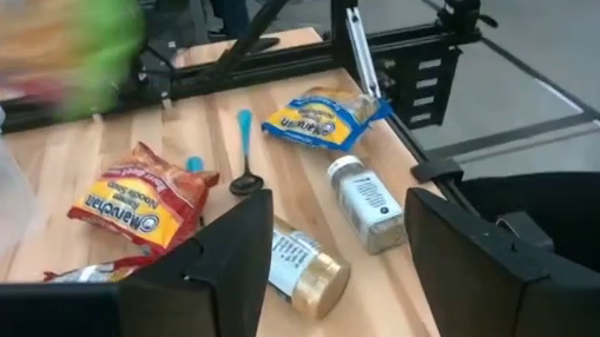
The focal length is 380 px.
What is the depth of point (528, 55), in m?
2.424
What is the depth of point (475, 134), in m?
1.855
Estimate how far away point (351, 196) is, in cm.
40.5
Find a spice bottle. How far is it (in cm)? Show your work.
Pixel: (371, 209)
Edge pixels: (339, 158), (394, 246)
Span in pixels = √((394 - 339)² + (246 - 158)²) = 104 px
Actual span ≈ 11.5 cm
Distance from the camera = focal length × actual span / span in pixels = 380 × 11.5 / 104 = 42.0 cm
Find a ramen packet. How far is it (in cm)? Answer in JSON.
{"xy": [324, 119], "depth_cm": 50.2}
